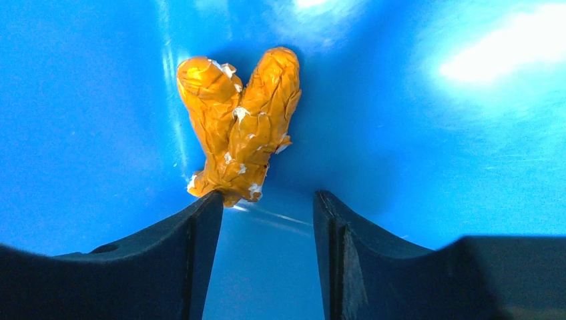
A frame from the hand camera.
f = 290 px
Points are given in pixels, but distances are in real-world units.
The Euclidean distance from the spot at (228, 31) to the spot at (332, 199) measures 8.3cm.
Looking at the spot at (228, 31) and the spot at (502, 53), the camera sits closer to the spot at (502, 53).
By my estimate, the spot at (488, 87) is 10.5cm from the camera.
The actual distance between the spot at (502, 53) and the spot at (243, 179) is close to 10.9cm.
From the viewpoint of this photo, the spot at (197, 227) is 10.1cm away.
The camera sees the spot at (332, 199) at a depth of 12.6cm.
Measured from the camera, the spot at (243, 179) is 13.2cm away.
